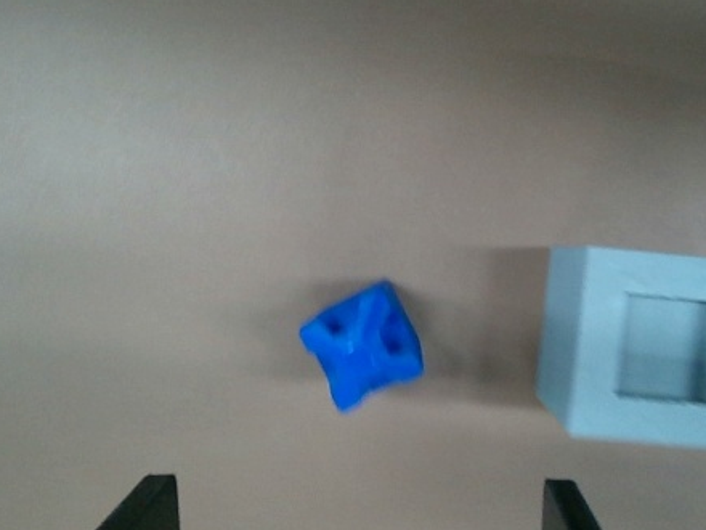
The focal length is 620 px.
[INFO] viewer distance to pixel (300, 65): 14.5 inches
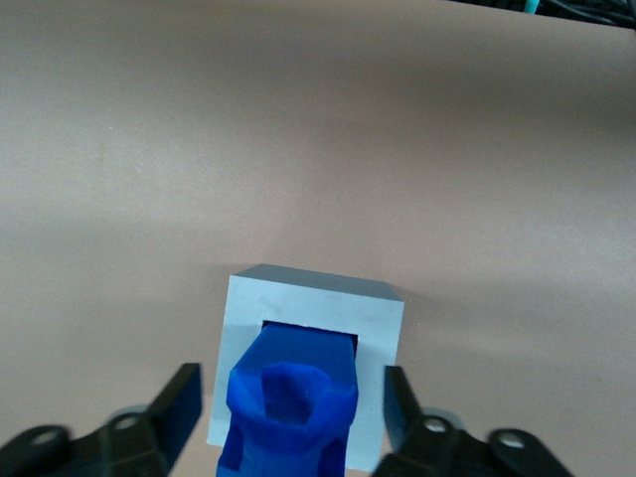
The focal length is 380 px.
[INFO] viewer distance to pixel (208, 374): 11.0 inches
